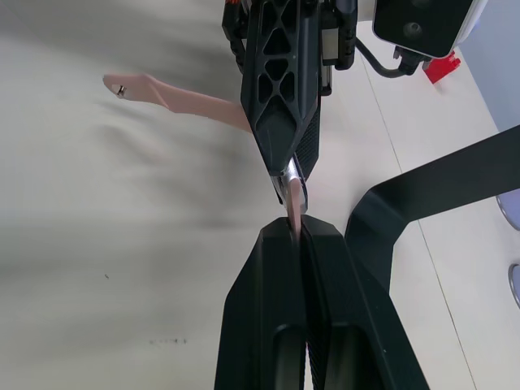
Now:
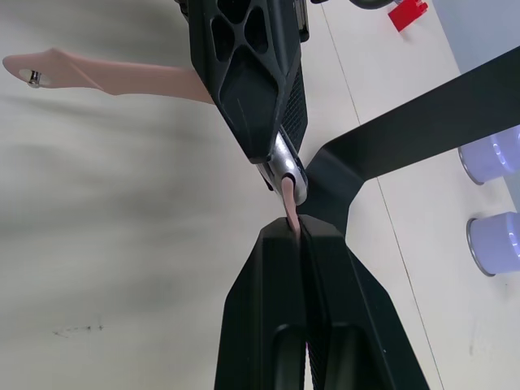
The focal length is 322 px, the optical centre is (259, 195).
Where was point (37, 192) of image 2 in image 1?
[141, 219]
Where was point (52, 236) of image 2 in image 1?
[151, 257]
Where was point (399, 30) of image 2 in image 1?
[433, 82]
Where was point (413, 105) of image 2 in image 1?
[457, 155]
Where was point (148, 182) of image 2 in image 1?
[223, 215]
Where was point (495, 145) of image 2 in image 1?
out of view
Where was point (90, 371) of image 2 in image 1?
[178, 378]
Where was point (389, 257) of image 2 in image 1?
[432, 299]
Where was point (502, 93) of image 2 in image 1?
out of view
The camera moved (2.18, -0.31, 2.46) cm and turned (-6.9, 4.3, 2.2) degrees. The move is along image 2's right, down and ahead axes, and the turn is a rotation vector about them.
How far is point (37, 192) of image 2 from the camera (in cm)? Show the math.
Match in image 1: (141, 219)
Lens distortion: small
Corrected for the turn = (141, 219) rotated by (6.9, -4.3, -2.2) degrees = (113, 185)
Parallax in x = 113 - 37 = 76 px
Pixels from centre = 113 - 259 = -146 px
Depth = (focal length * move right - pixels from centre * move ahead) / parallax = (322 * 2.18 - (-146) * 2.46) / 76 = (701.96 - (-359.16)) / 76 = 1061.12 / 76 = 14.0 cm
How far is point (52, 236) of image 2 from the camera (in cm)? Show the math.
Match in image 1: (151, 257)
Lens distortion: small
Corrected for the turn = (151, 257) rotated by (6.9, -4.3, -2.2) degrees = (127, 223)
Parallax in x = 127 - 52 = 75 px
Pixels from centre = 127 - 259 = -132 px
Depth = (focal length * move right - pixels from centre * move ahead) / parallax = (322 * 2.18 - (-132) * 2.46) / 75 = (701.96 - (-324.72)) / 75 = 1026.68 / 75 = 13.7 cm
